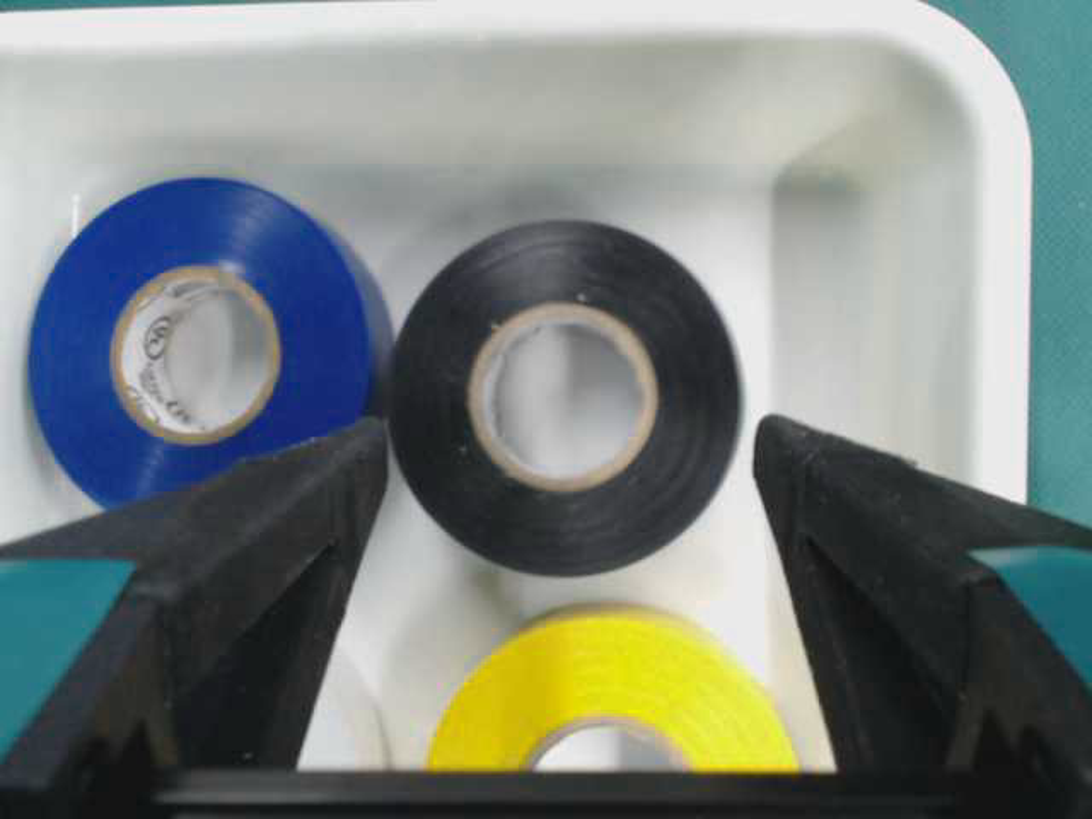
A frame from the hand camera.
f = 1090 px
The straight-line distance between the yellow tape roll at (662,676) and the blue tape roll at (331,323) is 9.5 cm.
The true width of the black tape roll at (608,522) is 6.7 cm.
